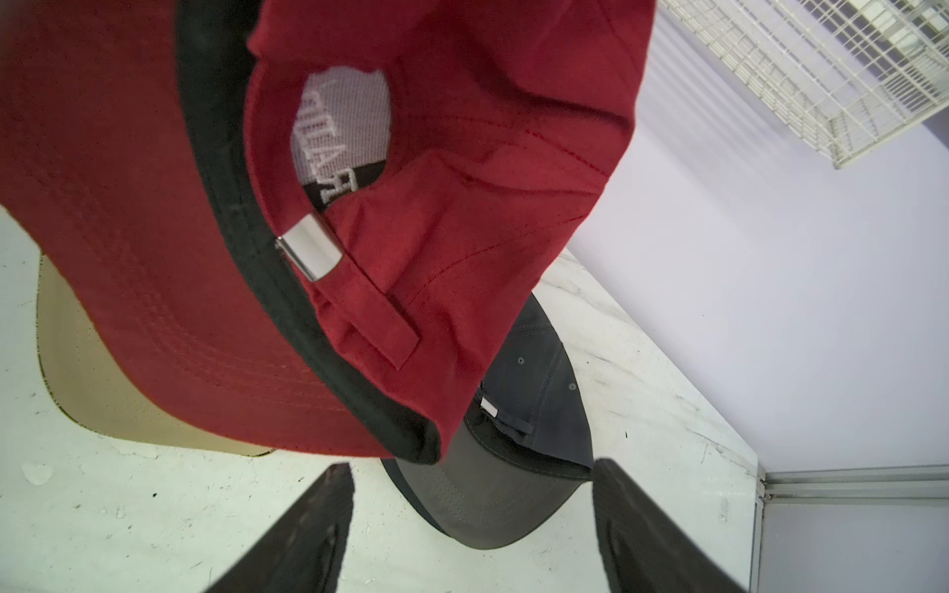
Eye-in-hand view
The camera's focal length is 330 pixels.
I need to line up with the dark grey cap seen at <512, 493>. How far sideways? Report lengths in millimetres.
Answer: right: 39 millimetres
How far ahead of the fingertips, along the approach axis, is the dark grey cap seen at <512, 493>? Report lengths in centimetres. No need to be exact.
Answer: 13 centimetres
